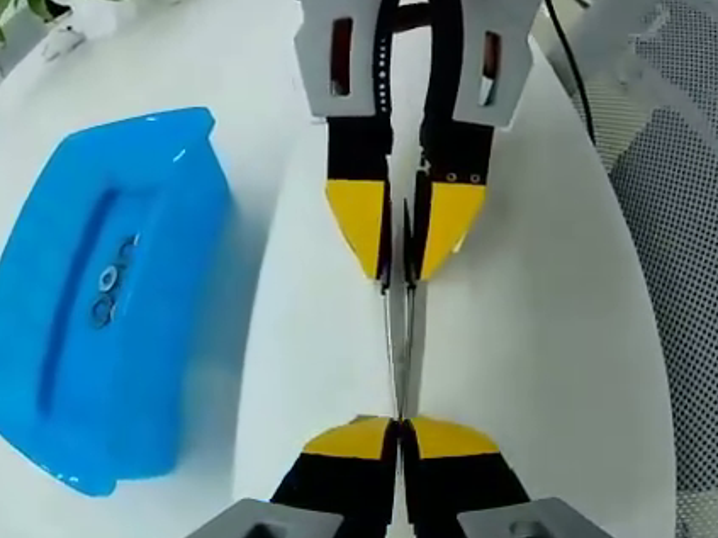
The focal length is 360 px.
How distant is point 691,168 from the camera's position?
15.9 centimetres

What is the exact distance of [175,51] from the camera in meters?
0.294

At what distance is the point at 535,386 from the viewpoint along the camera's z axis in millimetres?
131

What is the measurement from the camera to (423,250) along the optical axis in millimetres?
134

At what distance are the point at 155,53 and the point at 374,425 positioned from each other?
422 mm

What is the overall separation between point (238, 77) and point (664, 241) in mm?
344

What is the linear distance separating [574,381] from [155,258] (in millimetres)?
178

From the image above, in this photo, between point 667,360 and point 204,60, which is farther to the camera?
point 204,60

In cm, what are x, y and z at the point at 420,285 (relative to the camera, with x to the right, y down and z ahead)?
(2.7, 0.8, 15.6)

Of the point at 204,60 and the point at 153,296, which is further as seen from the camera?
the point at 204,60

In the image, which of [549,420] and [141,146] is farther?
[141,146]

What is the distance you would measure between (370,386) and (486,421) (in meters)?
0.048

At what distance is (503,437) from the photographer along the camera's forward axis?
0.405 ft

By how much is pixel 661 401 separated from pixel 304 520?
167 millimetres

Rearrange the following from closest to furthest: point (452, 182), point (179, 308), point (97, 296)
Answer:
point (452, 182)
point (179, 308)
point (97, 296)

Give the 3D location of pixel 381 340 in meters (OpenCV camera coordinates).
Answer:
(0.009, 0.029, 0.146)

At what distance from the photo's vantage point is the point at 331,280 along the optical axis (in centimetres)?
16.0

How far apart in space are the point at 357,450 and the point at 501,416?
6.9 cm

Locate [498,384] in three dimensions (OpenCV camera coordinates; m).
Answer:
(0.056, 0.048, 0.134)

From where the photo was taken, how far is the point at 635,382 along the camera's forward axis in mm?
125

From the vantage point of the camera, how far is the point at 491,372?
136mm

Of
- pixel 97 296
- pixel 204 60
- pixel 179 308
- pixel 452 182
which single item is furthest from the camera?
pixel 204 60

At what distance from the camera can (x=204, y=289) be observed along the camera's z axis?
0.533ft
